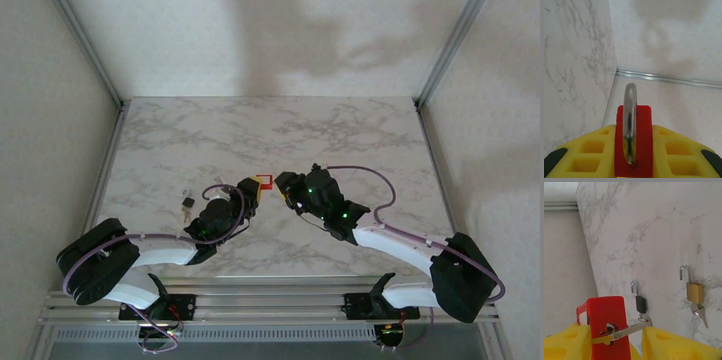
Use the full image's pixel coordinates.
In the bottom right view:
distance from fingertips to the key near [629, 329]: 0.7 centimetres
